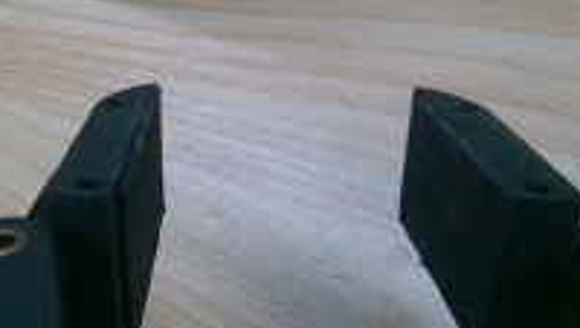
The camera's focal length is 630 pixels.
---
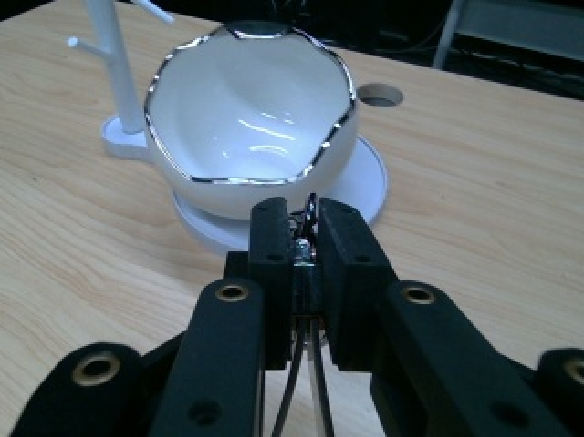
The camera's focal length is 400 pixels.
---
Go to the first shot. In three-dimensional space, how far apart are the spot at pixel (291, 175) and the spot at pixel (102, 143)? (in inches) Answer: around 2.6 inches
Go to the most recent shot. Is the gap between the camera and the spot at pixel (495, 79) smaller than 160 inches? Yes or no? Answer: yes
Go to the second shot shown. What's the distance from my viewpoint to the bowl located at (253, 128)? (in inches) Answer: around 11.9 inches
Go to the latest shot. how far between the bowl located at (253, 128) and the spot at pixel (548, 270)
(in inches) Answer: around 9.0 inches
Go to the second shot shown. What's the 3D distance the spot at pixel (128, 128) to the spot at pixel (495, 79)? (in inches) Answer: around 70.2 inches
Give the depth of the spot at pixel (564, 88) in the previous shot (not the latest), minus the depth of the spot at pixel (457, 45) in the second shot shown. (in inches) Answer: -67.9 inches
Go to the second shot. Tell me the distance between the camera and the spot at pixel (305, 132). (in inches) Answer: around 11.5 inches
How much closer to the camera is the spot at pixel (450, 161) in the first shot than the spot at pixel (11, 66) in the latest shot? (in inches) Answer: 14.4 inches
